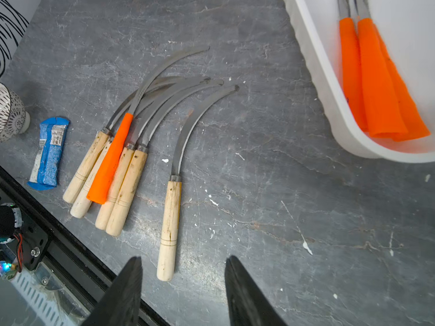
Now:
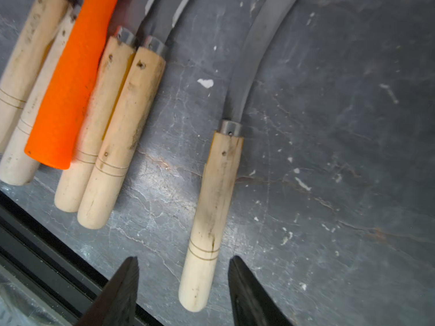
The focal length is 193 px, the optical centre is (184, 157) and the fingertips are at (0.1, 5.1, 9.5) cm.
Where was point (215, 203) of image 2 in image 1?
[169, 213]
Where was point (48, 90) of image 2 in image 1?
[98, 171]
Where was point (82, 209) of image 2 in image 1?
[108, 224]
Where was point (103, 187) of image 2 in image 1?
[118, 212]
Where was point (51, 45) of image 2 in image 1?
[100, 152]
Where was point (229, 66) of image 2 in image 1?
[173, 152]
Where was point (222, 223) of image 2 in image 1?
[175, 225]
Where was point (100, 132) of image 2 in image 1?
[118, 186]
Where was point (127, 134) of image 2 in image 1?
[130, 186]
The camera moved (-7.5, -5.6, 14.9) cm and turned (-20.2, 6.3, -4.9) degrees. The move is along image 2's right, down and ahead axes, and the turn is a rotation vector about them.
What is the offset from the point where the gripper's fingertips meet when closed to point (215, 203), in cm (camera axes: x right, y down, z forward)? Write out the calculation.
In image 1: (169, 213)
Lens distortion: small
With the camera's turn undone = (169, 213) rotated by (20.2, -6.3, 4.9) degrees = (146, 141)
Disparity in x = 146 - 215 = -69 px
Pixels from centre = 146 - 184 = -38 px
Depth = (focal length * move right - pixels from centre * move ahead) / disparity = (193 * (-7.5) - (-38) * 14.9) / (-69) = (-1447.5 - (-566.2)) / (-69) = -881.3 / (-69) = 12.8 cm
Right of the camera ~ 2.1 cm
Down from the camera ~ 2.9 cm
Offset = (right, down, depth) - fingertips = (2.1, 2.9, 12.8) - (0.1, 5.1, 9.5) = (2.0, -2.2, 3.3) cm
Would closing now pinch that exact spot? no
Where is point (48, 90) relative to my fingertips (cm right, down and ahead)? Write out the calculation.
In image 1: (98, 171)
Lens distortion: small, but non-square pixels can throw off triangulation
Depth ~ 12.3 cm
Right of the camera ~ -8.7 cm
Down from the camera ~ -4.0 cm
Offset = (right, down, depth) - fingertips = (-8.7, -4.0, 12.3) - (0.1, 5.1, 9.5) = (-8.8, -9.1, 2.8) cm
Would closing now pinch that exact spot? no
